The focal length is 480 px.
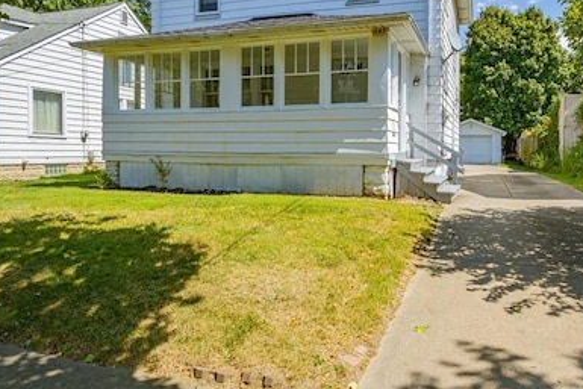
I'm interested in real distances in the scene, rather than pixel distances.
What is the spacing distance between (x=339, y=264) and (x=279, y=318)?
4.39 feet

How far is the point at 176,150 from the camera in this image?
11369 millimetres

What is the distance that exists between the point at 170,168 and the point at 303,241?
6.36 meters

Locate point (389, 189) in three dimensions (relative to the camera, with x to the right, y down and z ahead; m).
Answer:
(2.02, -0.10, 9.67)

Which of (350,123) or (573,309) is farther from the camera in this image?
(350,123)

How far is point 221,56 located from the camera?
10733mm

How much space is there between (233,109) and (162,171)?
2.26 meters

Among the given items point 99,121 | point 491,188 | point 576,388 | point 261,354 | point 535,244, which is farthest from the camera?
point 99,121

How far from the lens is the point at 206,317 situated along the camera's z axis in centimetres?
429

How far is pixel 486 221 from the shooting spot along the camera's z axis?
796 centimetres

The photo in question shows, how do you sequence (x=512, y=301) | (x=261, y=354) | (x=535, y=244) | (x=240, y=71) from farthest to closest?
1. (x=240, y=71)
2. (x=535, y=244)
3. (x=512, y=301)
4. (x=261, y=354)

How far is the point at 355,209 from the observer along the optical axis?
25.6 feet

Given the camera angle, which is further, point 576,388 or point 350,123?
point 350,123

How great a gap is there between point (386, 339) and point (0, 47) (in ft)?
59.1

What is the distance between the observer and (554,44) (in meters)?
33.7

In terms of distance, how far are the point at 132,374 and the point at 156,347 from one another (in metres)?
0.33

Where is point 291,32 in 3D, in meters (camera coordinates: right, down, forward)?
(0.02, -3.26, 9.62)

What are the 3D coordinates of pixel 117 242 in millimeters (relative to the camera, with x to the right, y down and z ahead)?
(-2159, 601, 6267)

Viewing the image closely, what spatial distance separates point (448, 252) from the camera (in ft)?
20.6

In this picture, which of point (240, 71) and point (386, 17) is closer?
point (386, 17)

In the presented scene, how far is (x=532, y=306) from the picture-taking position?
14.5 ft

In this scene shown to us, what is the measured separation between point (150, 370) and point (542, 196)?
10.3 metres

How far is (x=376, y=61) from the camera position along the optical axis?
9216 mm
